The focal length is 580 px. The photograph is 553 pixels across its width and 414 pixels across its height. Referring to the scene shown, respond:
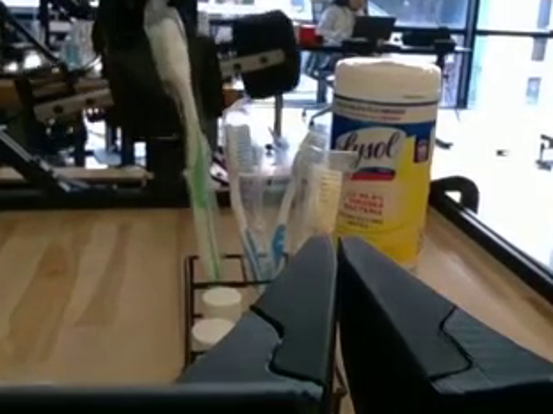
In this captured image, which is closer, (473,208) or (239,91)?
(239,91)

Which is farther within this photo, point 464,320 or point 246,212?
point 246,212

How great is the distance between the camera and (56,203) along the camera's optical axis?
28.67 inches

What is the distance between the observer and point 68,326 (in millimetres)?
487

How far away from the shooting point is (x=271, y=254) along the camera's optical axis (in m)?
0.35

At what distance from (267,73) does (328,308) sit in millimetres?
346

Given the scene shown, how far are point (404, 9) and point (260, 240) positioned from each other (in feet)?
14.83

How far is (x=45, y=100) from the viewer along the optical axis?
368 mm

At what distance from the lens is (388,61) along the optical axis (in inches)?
21.75

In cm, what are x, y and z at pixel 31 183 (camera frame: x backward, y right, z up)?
(-74.8, -31.5, 3.1)

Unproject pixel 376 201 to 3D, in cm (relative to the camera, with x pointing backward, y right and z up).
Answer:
(-56.1, 9.7, 0.6)

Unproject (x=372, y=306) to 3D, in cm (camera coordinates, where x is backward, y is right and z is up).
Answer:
(-8.1, 1.3, -1.4)

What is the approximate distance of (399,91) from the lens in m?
0.53

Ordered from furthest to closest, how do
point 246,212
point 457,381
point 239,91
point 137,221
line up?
point 137,221 > point 239,91 > point 246,212 > point 457,381

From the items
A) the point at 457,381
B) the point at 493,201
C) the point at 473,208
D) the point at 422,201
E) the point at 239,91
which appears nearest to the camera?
the point at 457,381

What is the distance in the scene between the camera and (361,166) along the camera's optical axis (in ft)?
1.81

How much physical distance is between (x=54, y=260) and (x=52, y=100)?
0.27m

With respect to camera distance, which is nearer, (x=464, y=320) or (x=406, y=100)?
(x=464, y=320)

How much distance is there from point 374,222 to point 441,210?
239 mm

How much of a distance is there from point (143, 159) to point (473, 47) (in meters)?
4.35

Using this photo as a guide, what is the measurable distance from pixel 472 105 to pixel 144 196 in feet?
14.73

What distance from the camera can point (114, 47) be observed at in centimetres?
35.8

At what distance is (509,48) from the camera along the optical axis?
15.206ft
